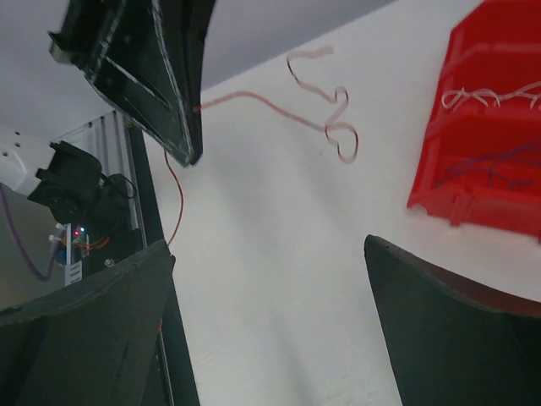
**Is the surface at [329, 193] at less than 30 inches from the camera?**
Yes.

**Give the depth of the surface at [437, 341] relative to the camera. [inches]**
3.4 inches.

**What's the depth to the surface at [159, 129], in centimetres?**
20.8 centimetres.

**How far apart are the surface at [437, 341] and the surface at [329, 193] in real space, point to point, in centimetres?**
38.5 centimetres.

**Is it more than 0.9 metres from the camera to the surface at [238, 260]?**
No.

